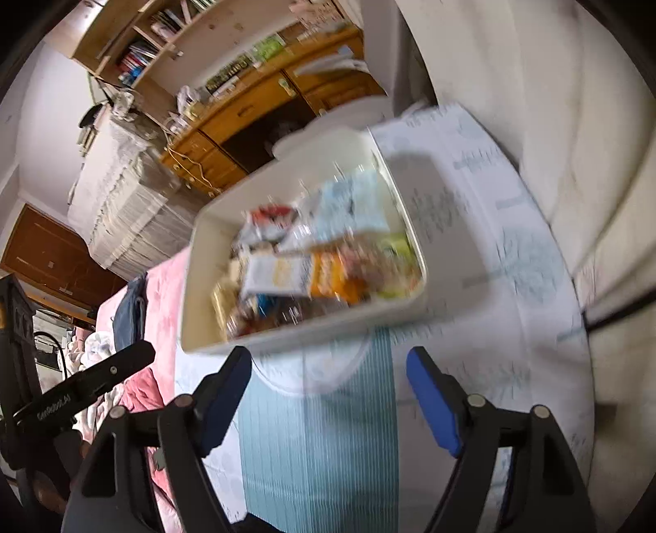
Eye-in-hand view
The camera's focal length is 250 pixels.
Which is farther away in this picture, the white rectangular bin seen at 192,287 or pixel 295,142?
A. the white rectangular bin seen at 192,287
B. pixel 295,142
B
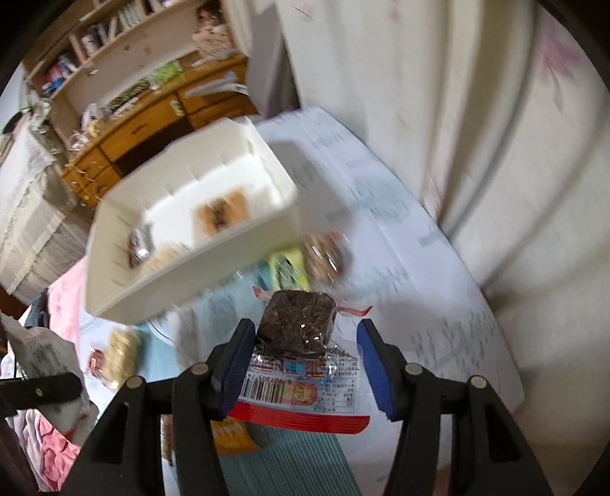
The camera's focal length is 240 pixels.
Which is farther away in this picture, pixel 492,310 or the dark brown cake seen at 301,324?
A. pixel 492,310
B. the dark brown cake seen at 301,324
A
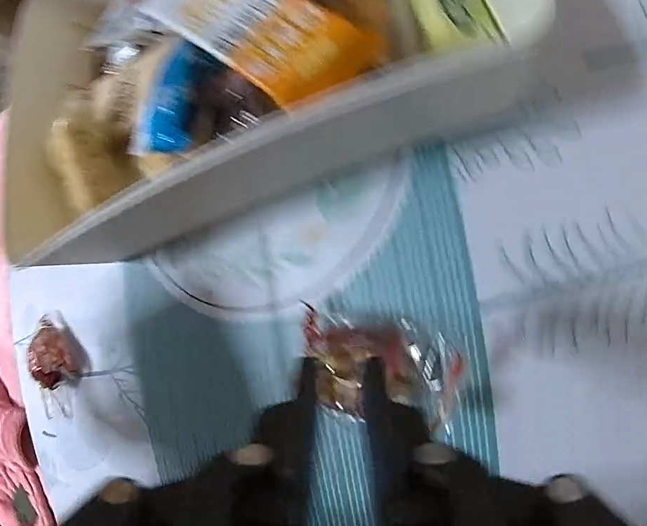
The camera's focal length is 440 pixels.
Which is farther away in this picture, the white plate seen at 265,257 or the red packet seen at 54,353?
A. the red packet
B. the white plate
A
